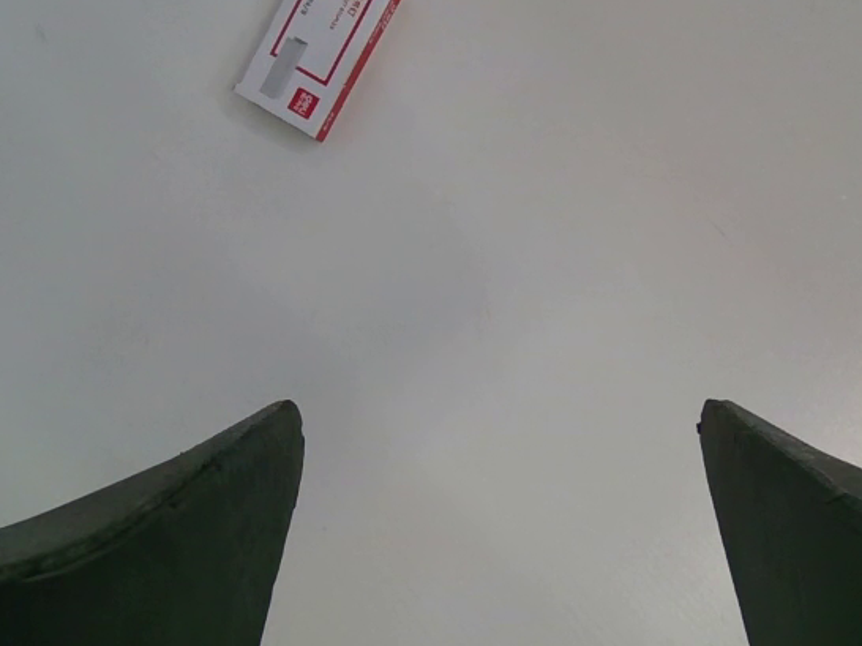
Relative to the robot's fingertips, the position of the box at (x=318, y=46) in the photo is higher.
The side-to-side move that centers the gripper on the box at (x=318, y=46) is 7 centimeters left.
